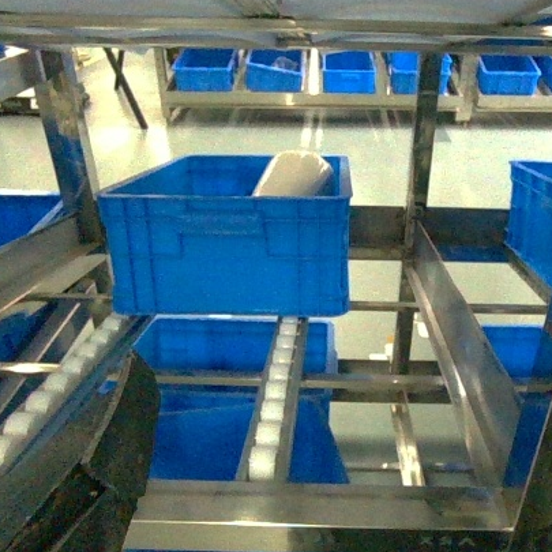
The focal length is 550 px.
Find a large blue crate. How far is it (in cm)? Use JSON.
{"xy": [198, 246], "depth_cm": 70.2}
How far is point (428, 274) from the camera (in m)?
0.910
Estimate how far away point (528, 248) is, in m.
0.992
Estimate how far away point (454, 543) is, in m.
0.424
